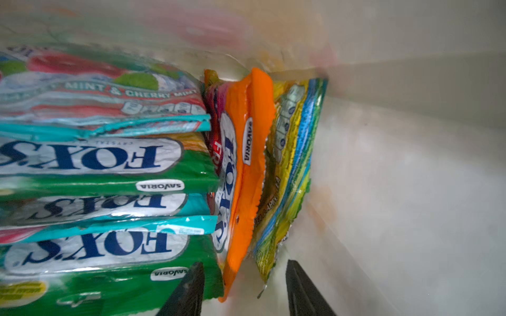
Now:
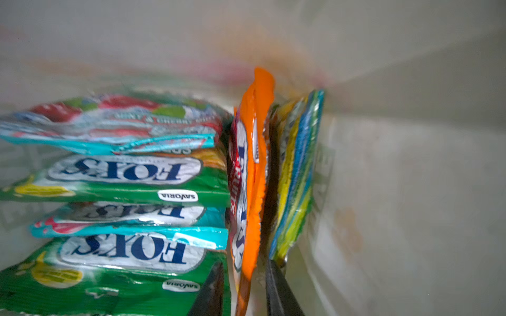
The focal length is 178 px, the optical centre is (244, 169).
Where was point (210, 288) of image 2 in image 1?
on the gripper
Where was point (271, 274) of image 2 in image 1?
on the gripper
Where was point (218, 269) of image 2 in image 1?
on the gripper
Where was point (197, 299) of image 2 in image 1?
on the gripper
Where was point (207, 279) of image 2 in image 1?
on the gripper
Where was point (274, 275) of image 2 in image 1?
on the gripper
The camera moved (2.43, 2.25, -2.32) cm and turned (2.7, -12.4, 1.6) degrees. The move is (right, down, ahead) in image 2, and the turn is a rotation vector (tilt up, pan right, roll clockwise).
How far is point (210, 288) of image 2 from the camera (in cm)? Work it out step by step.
Match in image 1: it moves with the camera, so can't triangulate
Depth: about 7.0 cm
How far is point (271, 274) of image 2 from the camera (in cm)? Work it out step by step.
Match in image 1: it moves with the camera, so can't triangulate
Depth: about 8.0 cm
